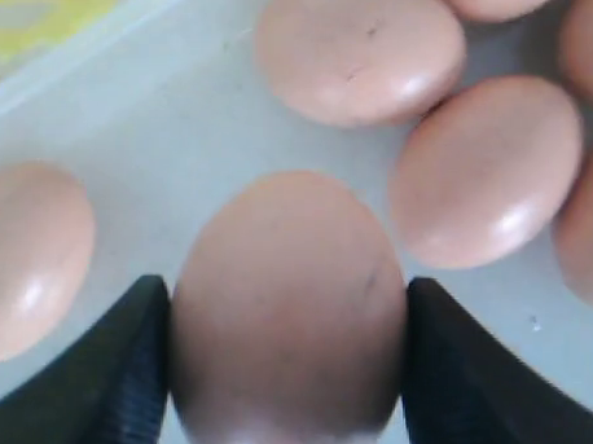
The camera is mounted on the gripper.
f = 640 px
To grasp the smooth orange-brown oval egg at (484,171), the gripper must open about 4.0 centimeters.
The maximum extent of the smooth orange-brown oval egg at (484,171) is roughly 5.8 centimeters.
